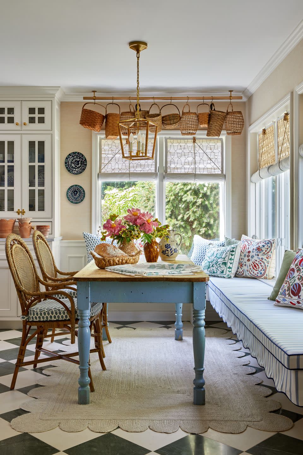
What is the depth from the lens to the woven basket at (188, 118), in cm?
474.6
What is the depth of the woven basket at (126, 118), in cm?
471.5
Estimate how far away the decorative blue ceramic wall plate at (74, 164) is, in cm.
507.0
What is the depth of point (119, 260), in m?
2.834
